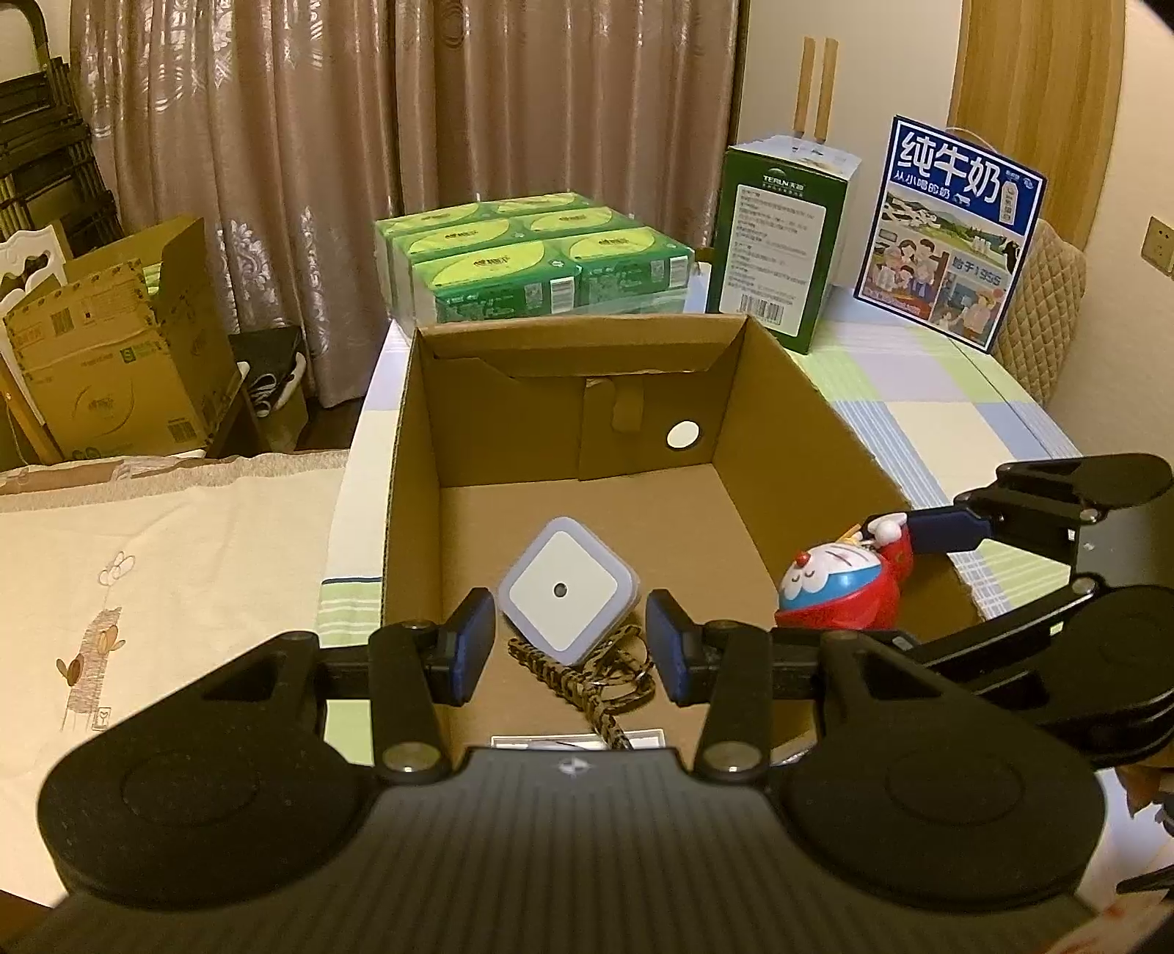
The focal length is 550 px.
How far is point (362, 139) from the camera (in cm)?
117.1
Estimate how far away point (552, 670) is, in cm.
26.4
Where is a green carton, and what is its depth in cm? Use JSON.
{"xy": [625, 263], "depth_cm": 48.0}
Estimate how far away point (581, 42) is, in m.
1.064
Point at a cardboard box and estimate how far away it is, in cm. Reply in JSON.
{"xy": [527, 422], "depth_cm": 35.6}
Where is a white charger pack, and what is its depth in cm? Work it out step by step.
Pixel: (569, 591)
Opposite edges: (525, 638), (606, 547)
Span in pixels = √((606 − 525)² + (638 − 547)²) = 122 px
Physical span ≈ 6.3 cm
Distance from the camera = focal length × physical span ÷ span in pixels = 550 × 6.3 ÷ 122 = 28.4 cm
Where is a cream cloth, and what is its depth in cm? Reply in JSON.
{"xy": [132, 588], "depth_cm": 59.0}
